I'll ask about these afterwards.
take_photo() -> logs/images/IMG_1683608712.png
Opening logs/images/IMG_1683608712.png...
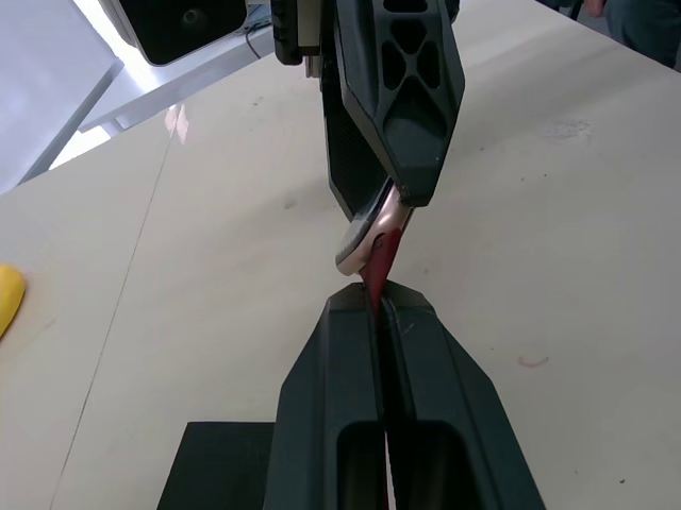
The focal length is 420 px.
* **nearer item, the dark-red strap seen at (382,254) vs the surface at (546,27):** The dark-red strap seen at (382,254).
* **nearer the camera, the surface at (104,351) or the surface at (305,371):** The surface at (305,371).
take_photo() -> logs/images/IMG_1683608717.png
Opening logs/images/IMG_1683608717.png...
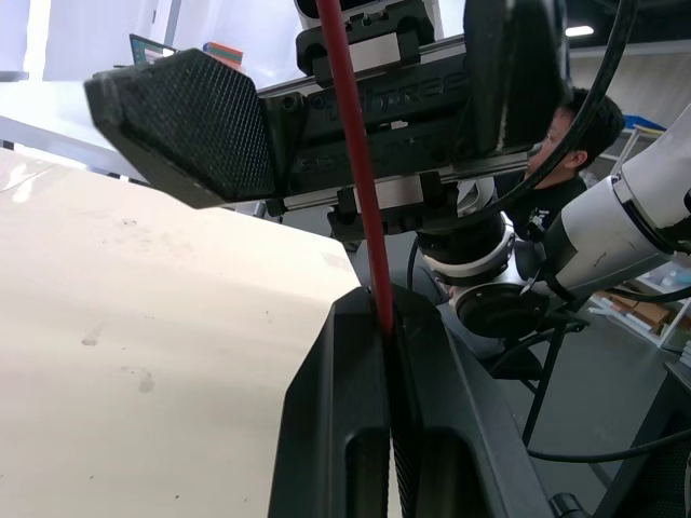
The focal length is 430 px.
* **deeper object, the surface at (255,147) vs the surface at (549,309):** The surface at (549,309).
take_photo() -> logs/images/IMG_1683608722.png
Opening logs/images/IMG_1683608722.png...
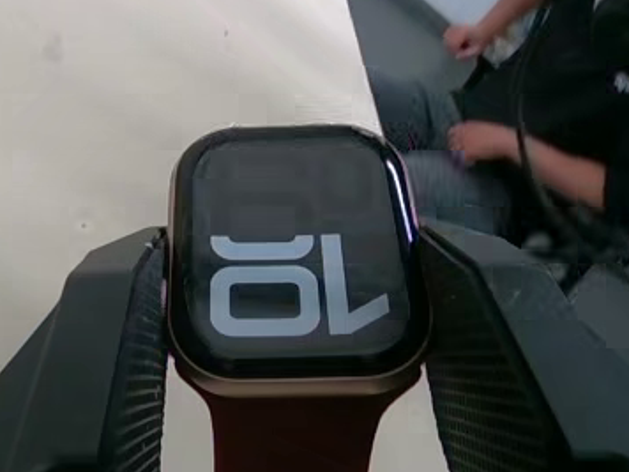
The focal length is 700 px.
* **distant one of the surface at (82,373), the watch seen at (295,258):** The watch seen at (295,258).
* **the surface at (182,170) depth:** 105 mm.
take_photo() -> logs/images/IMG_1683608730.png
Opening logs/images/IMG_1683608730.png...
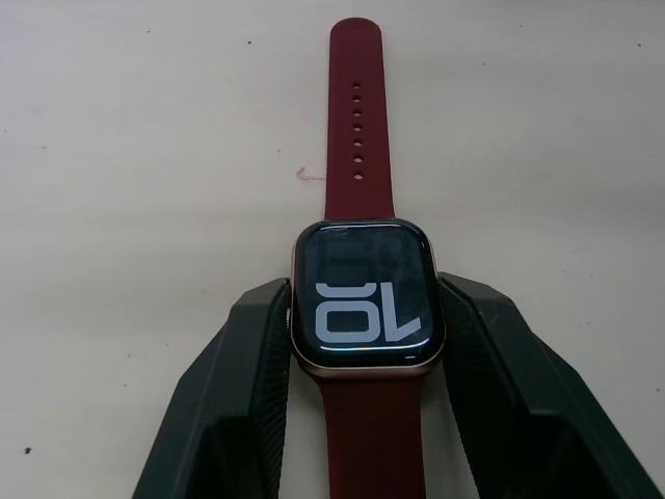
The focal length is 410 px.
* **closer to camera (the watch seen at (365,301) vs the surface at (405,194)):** The watch seen at (365,301).
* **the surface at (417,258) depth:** 96 mm.
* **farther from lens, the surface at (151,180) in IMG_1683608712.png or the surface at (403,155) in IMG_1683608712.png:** The surface at (151,180) in IMG_1683608712.png.
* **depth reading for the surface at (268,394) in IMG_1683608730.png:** 66 mm.
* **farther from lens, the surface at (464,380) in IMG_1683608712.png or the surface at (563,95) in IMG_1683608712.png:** The surface at (563,95) in IMG_1683608712.png.
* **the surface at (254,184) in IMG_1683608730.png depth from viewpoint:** 125 mm.
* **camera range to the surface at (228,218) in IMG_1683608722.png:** 98 mm.
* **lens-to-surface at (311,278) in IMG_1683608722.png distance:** 92 mm.
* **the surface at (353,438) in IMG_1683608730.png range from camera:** 86 mm.
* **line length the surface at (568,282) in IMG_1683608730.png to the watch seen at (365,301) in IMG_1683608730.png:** 59 mm.
